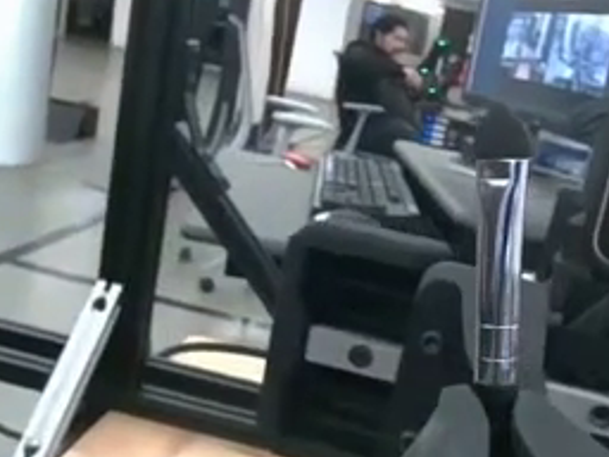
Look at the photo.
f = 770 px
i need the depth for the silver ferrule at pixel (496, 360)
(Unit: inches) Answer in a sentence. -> It's roughly 4.1 inches from the lens.
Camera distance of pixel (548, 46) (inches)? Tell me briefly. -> Roughly 43.8 inches from the viewpoint.
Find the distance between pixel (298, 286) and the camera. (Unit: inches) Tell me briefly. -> Roughly 7.5 inches.
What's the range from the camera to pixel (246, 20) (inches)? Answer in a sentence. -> Its depth is about 191.3 inches.
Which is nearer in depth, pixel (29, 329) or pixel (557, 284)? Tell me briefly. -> Looks like pixel (557, 284).
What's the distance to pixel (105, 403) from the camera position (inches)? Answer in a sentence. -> It's about 24.9 inches away.
